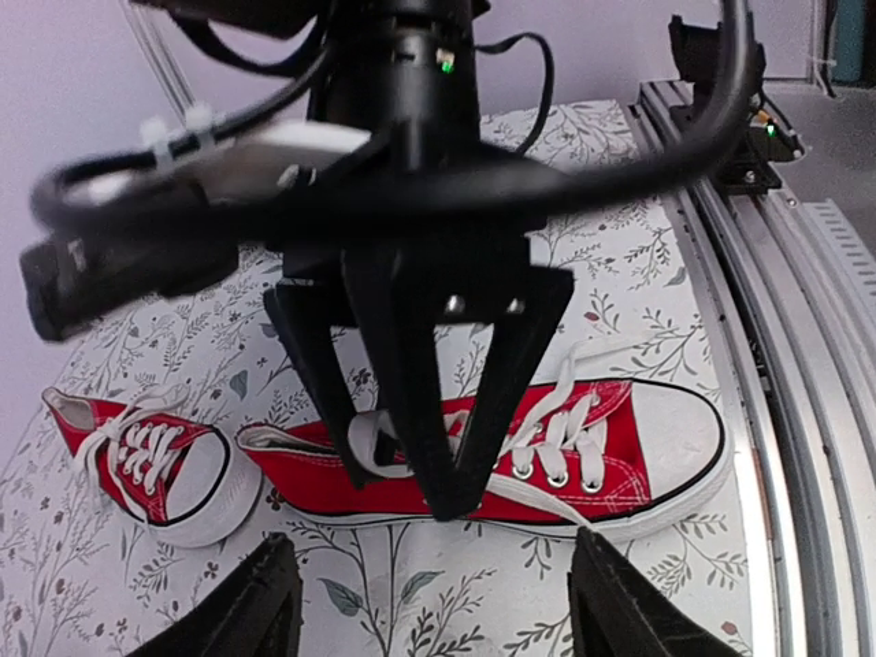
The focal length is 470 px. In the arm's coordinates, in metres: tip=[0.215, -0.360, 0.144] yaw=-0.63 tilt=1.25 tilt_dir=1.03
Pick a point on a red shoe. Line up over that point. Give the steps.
Red shoe: pixel (171, 471)
Where the gripper would land: (512, 631)
Error right in the image ≈ -0.205 m
Error up in the image ≈ 0.086 m
Image right, in the arm's axes = (cos(yaw), sin(yaw)) = (cos(-0.63), sin(-0.63)) = (0.808, -0.589)
Image up, in the arm's axes = (-sin(yaw), cos(yaw)) = (0.589, 0.808)
Move = error right × image right + error up × image up = -0.205 × (0.808, -0.589) + 0.086 × (0.589, 0.808) = (-0.115, 0.190) m
Goal = tip + move = (0.215, -0.360) + (-0.115, 0.190) = (0.100, -0.170) m
Length of the move = √((-0.115)² + 0.190²) = 0.222 m
Lined up already (within 0.02 m)? 0.222 ≥ 0.02, so no
